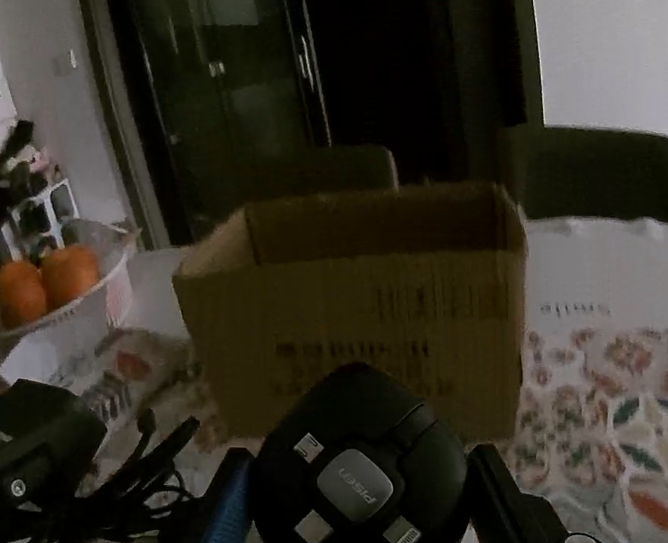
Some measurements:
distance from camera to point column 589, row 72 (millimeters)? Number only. 1211
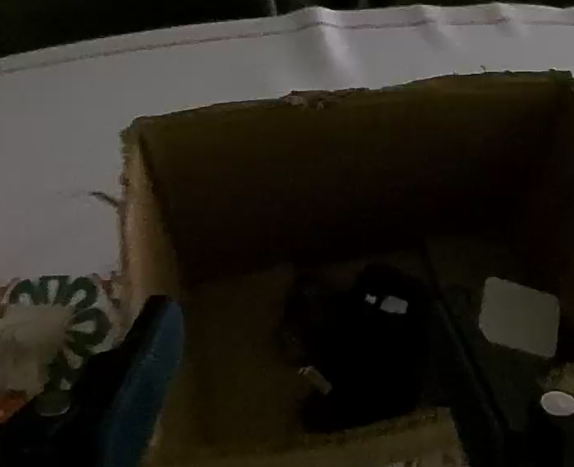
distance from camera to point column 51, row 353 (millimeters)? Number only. 293
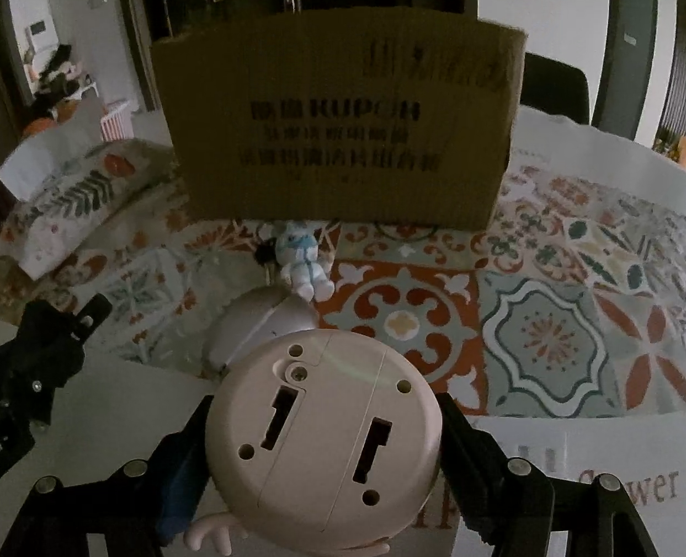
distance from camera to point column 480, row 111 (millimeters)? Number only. 171
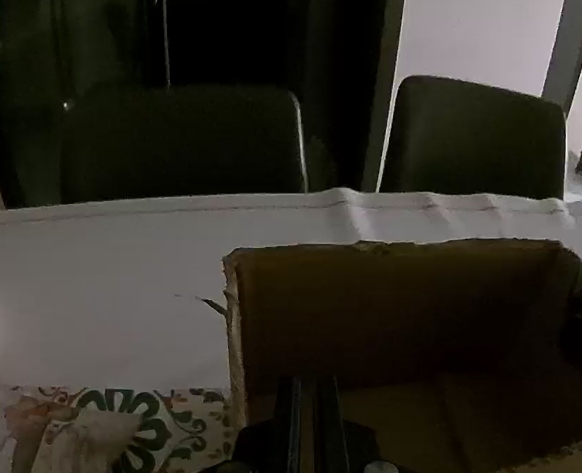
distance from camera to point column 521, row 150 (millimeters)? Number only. 732
